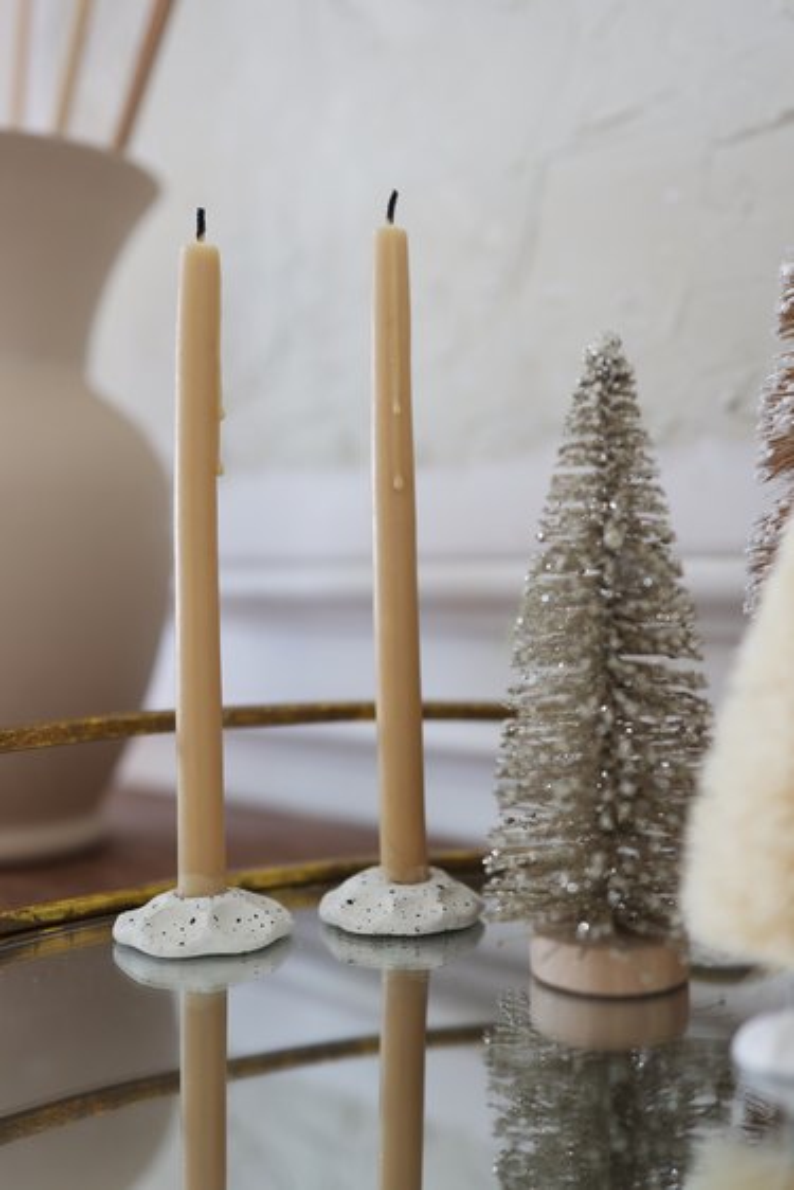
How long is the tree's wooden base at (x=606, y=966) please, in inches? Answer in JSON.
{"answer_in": 2.1}
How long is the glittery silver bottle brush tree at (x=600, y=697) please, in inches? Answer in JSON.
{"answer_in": 8.9}
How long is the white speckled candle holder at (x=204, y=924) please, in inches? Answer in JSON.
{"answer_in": 2.6}
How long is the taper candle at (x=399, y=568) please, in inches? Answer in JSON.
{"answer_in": 10.2}
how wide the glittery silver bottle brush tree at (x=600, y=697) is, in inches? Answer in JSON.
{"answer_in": 2.6}
